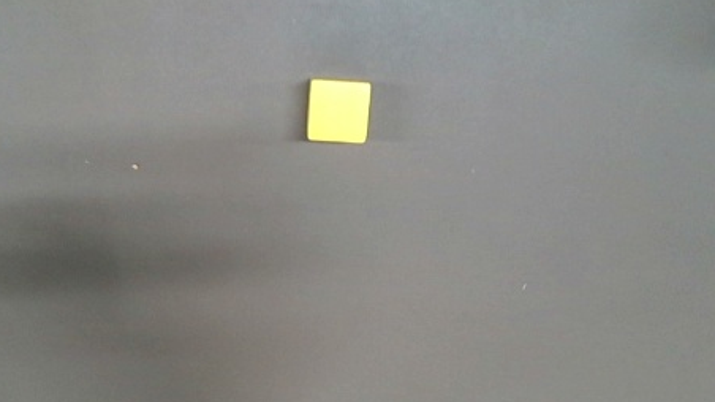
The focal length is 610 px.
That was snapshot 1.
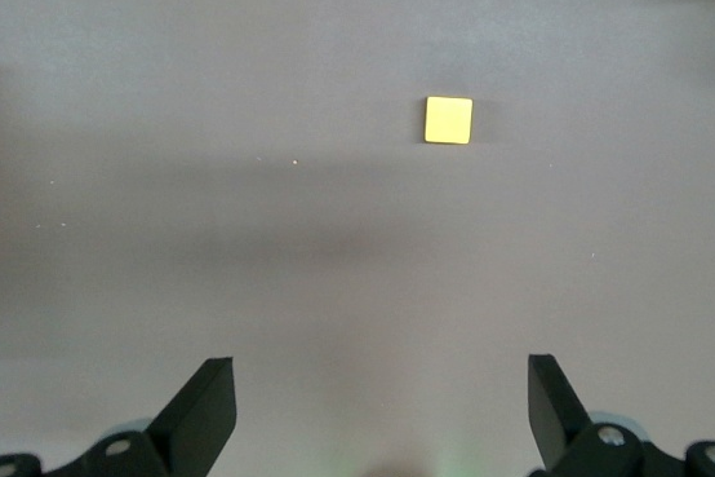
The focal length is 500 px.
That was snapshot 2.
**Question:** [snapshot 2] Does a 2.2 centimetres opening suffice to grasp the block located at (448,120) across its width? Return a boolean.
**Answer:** false

